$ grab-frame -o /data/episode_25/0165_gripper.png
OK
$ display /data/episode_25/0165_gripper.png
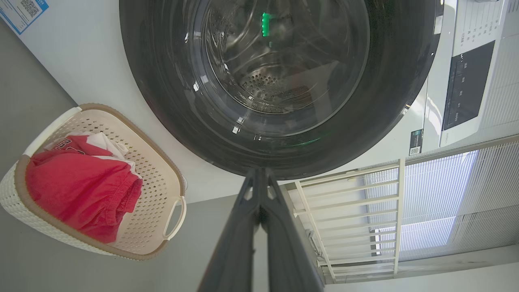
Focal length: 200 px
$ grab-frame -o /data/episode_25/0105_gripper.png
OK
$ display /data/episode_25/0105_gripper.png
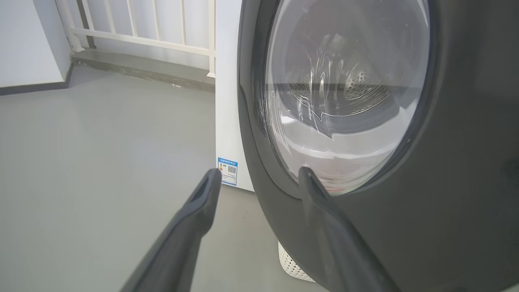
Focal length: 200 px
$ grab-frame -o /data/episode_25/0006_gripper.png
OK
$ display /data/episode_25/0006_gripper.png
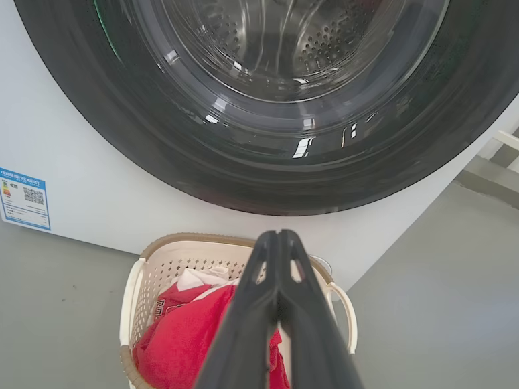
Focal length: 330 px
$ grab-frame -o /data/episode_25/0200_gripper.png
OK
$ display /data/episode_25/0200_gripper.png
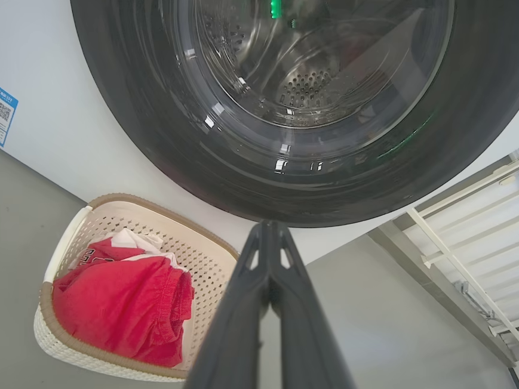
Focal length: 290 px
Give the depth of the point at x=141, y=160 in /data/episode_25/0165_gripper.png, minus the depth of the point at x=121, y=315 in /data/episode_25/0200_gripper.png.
10.9 centimeters
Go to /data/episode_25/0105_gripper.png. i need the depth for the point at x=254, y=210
58.0 centimeters
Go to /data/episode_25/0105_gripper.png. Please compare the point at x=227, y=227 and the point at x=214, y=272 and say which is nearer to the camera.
The point at x=214, y=272
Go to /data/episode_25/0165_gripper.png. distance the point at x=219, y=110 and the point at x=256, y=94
8.4 centimeters
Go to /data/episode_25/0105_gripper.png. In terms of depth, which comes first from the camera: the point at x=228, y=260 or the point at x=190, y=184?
The point at x=228, y=260
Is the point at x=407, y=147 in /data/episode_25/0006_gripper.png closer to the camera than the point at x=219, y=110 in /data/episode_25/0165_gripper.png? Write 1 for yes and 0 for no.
1
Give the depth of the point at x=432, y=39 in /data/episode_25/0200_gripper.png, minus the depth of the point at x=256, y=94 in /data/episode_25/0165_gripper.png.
-11.1 centimeters
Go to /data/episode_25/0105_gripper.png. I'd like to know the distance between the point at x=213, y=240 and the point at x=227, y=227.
4.8 centimeters
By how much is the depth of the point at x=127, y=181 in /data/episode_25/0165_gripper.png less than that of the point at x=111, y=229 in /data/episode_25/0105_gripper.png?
10.7 centimeters
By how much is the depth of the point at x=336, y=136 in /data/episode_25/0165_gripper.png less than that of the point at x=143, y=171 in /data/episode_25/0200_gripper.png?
8.7 centimeters
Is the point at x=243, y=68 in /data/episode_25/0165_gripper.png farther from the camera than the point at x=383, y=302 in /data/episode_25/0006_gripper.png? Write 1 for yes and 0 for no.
0
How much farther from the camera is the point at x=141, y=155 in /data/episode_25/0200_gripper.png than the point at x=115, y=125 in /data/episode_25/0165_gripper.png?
6.0 centimeters
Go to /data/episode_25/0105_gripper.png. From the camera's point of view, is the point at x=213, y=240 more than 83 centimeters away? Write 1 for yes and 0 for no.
0
